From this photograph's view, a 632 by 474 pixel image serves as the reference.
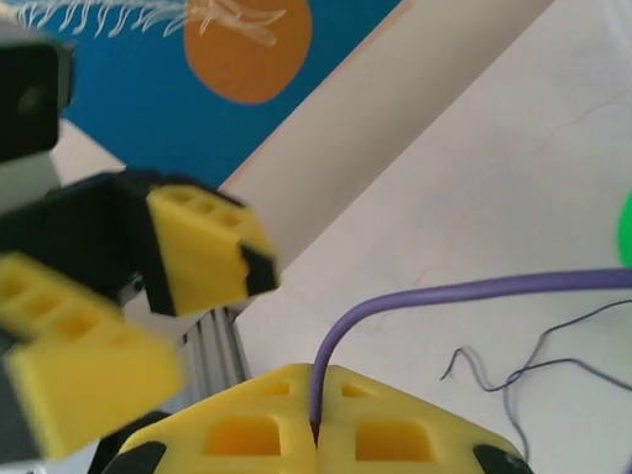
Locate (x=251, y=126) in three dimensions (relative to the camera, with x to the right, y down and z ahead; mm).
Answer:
(-83, -143, 624)

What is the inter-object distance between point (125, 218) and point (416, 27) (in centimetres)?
55.1

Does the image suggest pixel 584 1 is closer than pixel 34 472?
No

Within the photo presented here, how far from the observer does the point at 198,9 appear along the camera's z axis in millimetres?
546

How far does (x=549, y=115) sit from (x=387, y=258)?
22.5cm

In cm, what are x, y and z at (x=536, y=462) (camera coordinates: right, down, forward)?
(14.3, 14.6, 32.1)

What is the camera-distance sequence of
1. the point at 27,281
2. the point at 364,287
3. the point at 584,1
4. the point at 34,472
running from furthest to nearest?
1. the point at 584,1
2. the point at 364,287
3. the point at 34,472
4. the point at 27,281

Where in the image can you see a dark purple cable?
(437, 296)

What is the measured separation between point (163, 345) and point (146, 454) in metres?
0.068

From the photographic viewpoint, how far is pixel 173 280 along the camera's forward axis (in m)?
0.205

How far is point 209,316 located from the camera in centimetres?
73.0

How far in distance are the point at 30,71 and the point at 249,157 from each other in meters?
0.490

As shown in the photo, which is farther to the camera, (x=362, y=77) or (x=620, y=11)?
(x=362, y=77)

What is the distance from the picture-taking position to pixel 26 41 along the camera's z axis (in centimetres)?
14.8

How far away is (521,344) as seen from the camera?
0.375 metres

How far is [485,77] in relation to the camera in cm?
61.6

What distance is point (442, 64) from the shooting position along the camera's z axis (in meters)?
0.668

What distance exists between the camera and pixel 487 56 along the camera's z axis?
683mm
